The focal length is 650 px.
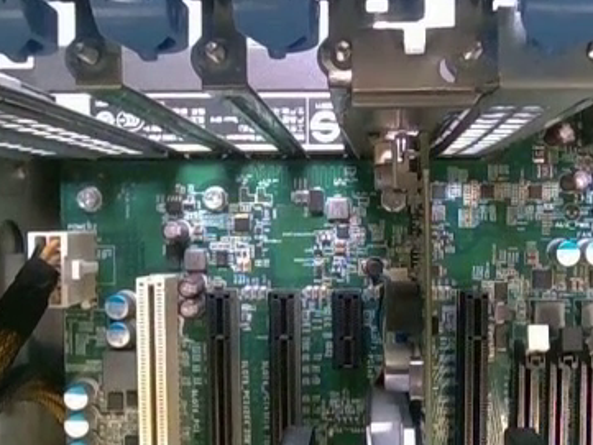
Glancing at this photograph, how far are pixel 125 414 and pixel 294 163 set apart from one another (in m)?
0.101

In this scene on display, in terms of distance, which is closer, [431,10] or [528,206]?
[431,10]

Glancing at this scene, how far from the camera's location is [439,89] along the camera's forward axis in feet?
0.334

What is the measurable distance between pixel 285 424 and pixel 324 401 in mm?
15

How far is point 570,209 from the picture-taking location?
8.04 inches

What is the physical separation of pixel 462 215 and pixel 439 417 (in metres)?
0.067

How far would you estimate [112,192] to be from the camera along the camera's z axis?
22.0 centimetres

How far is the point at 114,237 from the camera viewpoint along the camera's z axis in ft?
0.720

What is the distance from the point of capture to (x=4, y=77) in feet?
0.377

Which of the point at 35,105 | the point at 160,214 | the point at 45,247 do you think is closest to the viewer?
the point at 35,105

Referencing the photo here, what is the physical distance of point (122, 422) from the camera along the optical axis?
0.218m

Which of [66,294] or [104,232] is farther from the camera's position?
[104,232]

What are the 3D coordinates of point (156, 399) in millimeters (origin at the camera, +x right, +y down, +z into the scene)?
(-44, 57, 209)

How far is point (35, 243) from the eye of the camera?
0.198 metres

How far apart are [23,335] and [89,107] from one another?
0.197ft

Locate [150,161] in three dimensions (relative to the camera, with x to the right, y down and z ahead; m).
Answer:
(-0.047, -0.020, 0.219)

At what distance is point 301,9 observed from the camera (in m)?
0.094
